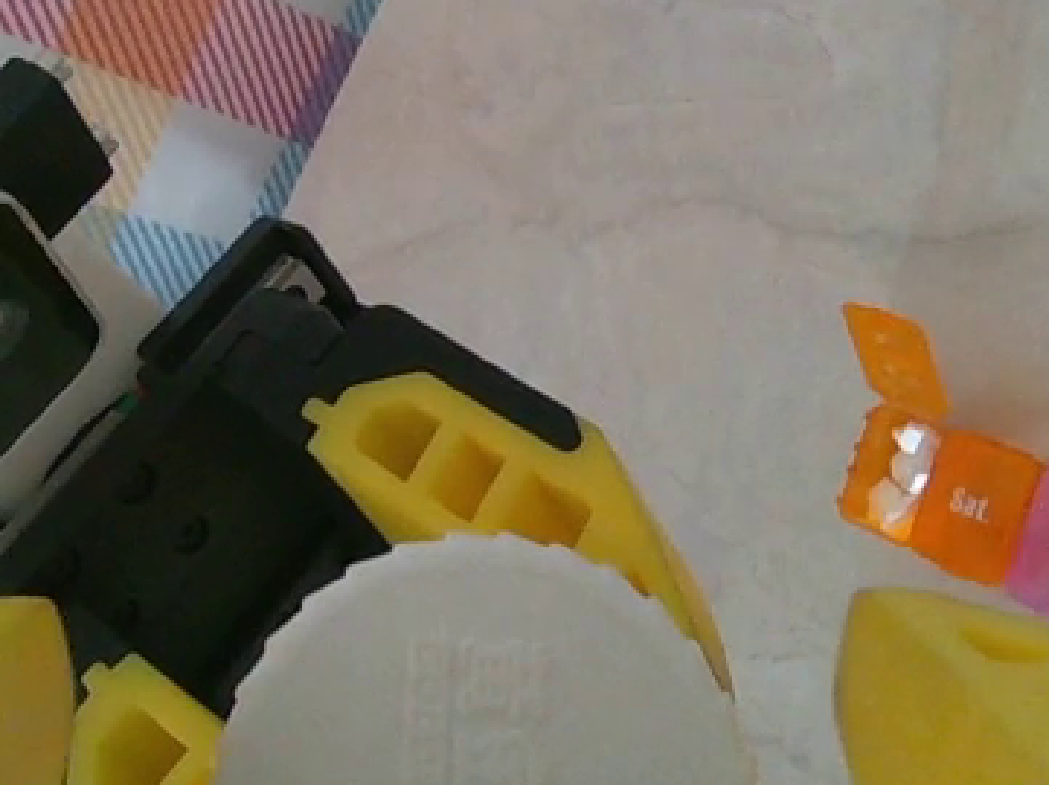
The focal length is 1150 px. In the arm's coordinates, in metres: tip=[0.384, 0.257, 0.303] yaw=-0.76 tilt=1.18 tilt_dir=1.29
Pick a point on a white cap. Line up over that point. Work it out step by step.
White cap: at (483, 731)
Spot straight below the gripper: (446, 655)
Error right in the image: about 0.006 m
Error up in the image: about -0.007 m
Image right, in the arm's axes = (cos(yaw), sin(yaw)) = (cos(-0.76), sin(-0.76)) = (0.725, -0.689)
Image up, in the arm's axes = (-sin(yaw), cos(yaw)) = (0.689, 0.725)
Move = error right * image right + error up * image up = 0.006 * (0.725, -0.689) + (-0.007) * (0.689, 0.725) = (0.000, -0.009) m
Target = tip + move = (0.384, 0.257) + (0.000, -0.009) = (0.384, 0.248) m
Length of the move = sqrt(0.000^2 + (-0.009)^2) = 0.009 m
Already lined up (within 0.02 m)? 0.009 < 0.02, so yes
